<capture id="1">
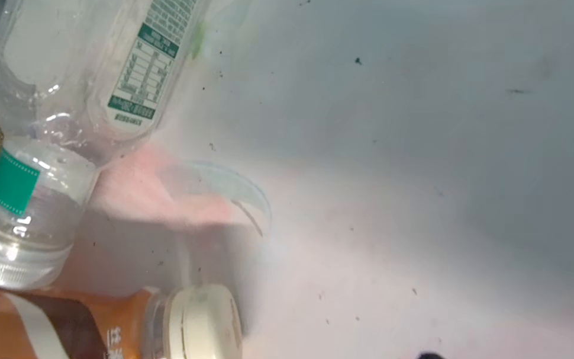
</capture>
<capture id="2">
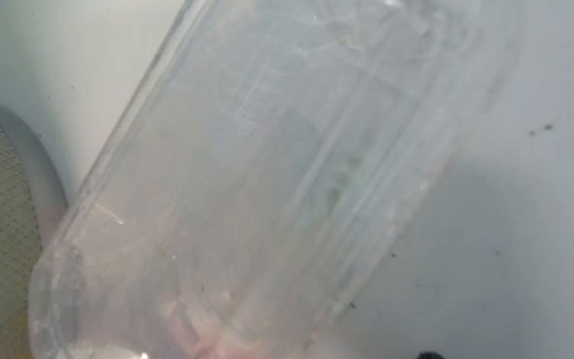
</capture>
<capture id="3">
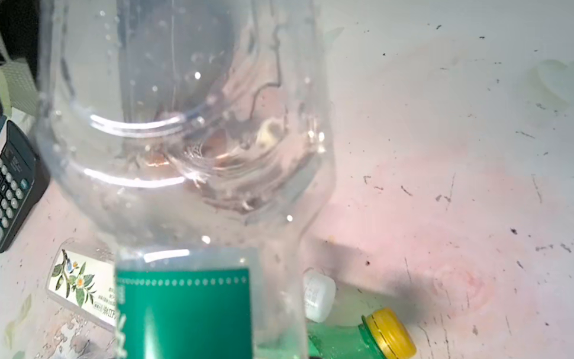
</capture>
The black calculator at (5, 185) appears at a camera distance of 0.504 m.
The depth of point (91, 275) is 0.344 m.
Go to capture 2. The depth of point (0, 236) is 0.113 m.
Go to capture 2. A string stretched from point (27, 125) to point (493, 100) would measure 0.178 m.
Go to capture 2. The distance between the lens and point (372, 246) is 0.116 m.
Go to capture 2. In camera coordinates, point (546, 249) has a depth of 0.105 m.
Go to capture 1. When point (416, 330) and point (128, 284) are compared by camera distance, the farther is point (128, 284).
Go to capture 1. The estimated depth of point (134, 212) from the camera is 0.179 m.
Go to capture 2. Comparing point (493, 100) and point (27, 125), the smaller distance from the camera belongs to point (493, 100).
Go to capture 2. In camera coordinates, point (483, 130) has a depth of 0.111 m.
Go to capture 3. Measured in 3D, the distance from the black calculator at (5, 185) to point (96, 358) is 0.284 m.
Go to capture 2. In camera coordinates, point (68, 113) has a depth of 0.159 m.
